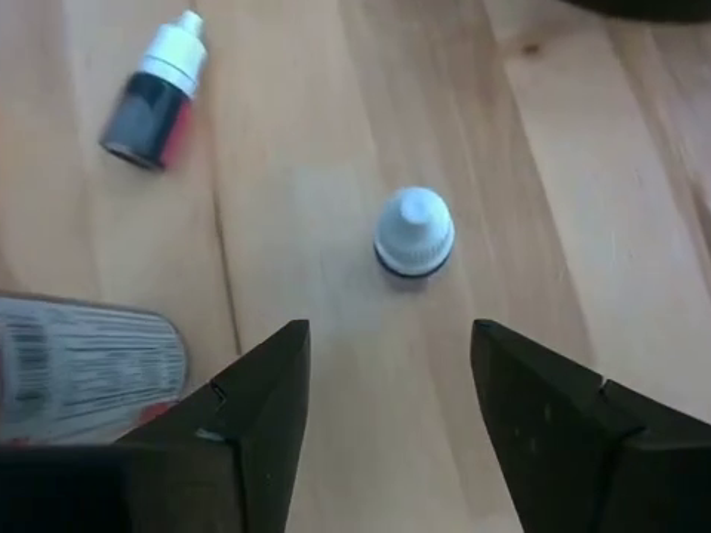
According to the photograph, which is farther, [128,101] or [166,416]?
[128,101]

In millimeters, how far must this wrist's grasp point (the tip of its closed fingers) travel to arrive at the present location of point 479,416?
37

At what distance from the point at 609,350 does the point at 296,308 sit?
0.085 m

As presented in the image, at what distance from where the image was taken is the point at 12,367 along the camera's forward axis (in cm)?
7.7

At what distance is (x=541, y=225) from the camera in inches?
5.30

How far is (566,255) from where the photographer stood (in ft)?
0.435

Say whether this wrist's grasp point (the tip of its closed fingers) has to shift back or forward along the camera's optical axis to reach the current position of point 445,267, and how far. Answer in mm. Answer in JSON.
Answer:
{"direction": "forward", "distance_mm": 26}

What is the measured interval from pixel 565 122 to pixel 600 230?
0.108 feet

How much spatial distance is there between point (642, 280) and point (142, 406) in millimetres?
133

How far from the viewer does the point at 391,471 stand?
12.8 cm

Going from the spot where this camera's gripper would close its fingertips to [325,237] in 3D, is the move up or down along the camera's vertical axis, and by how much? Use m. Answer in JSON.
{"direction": "up", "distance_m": 0.026}

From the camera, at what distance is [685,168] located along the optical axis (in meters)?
0.133

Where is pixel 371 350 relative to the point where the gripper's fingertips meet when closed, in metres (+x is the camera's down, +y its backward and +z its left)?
(0.005, -0.024, 0.006)

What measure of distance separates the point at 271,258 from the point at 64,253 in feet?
0.213

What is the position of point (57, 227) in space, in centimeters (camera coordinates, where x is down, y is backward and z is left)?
(-1.2, -14.8, 9.2)

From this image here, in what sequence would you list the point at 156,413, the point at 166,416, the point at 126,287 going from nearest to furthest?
the point at 166,416
the point at 156,413
the point at 126,287

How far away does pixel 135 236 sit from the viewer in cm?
14.5

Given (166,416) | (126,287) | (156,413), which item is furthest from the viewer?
(126,287)

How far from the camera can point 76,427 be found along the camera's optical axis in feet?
0.302

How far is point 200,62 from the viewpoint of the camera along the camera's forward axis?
5.71 inches

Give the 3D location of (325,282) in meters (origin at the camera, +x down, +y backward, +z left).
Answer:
(0.004, -0.138, 0.009)

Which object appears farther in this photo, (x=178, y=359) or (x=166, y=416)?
(x=178, y=359)

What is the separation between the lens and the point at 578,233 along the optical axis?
0.133m

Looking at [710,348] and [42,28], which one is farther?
[42,28]

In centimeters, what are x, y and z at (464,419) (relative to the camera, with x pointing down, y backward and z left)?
(4.1, -12.9, -2.9)

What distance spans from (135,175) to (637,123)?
150 mm

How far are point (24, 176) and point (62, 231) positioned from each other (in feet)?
0.078
